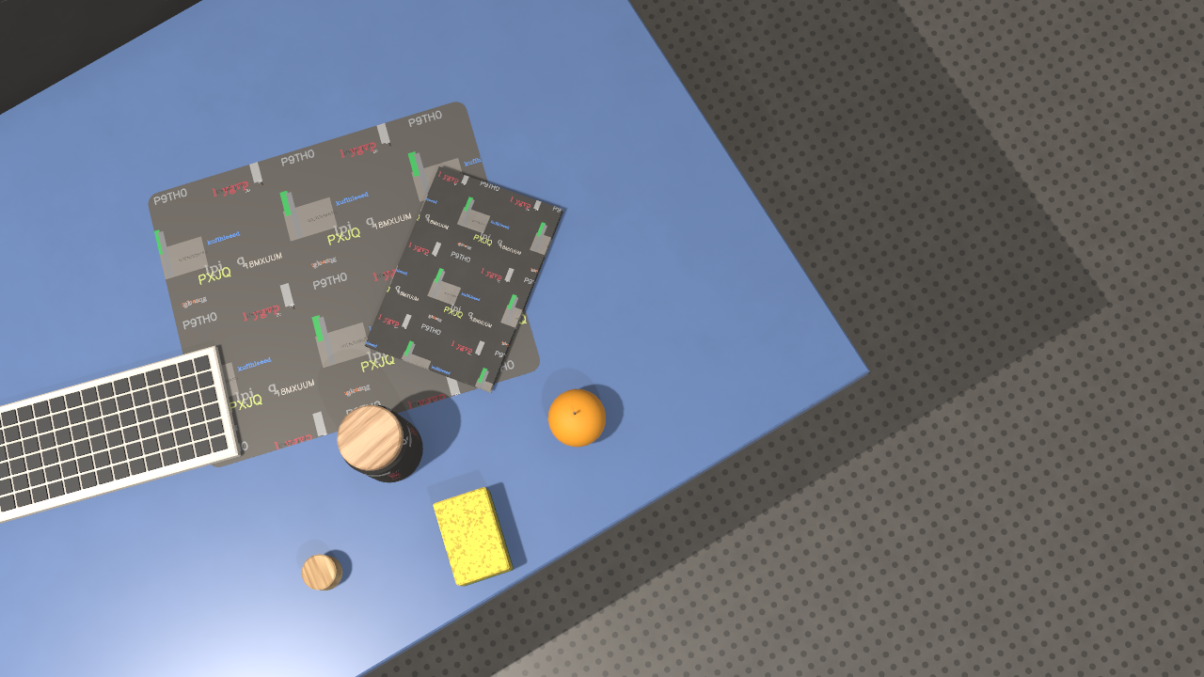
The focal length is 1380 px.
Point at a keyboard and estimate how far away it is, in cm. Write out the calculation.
Position in the image: (114, 433)
Edge pixels: (93, 380), (123, 488)
Span in the image = sqrt((123 - 93)^2 + (488 - 380)^2) = 112 px
Physical span ≈ 13.0 cm
Depth = focal length * physical span / span in the image = 1380 * 13.0 / 112 = 160.2 cm
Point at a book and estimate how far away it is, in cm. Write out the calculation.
Position in the image: (464, 278)
Edge pixels: (427, 369), (500, 187)
Span in the image = sqrt((500 - 427)^2 + (369 - 187)^2) = 196 px
Physical span ≈ 22.6 cm
Depth = focal length * physical span / span in the image = 1380 * 22.6 / 196 = 159.1 cm
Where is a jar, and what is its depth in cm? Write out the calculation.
Position in the image: (380, 443)
Edge pixels: (364, 474), (395, 412)
Span in the image = sqrt((395 - 364)^2 + (474 - 412)^2) = 69 px
Physical span ≈ 7.2 cm
Depth = focal length * physical span / span in the image = 1380 * 7.2 / 69 = 144.0 cm
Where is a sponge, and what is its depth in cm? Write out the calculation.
Position in the image: (472, 537)
Edge pixels: (460, 495), (485, 578)
Span in the image = sqrt((485 - 460)^2 + (578 - 495)^2) = 87 px
Physical span ≈ 9.4 cm
Depth = focal length * physical span / span in the image = 1380 * 9.4 / 87 = 149.1 cm
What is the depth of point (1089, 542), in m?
2.265
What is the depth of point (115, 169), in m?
1.643
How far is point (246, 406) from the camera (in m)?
1.572
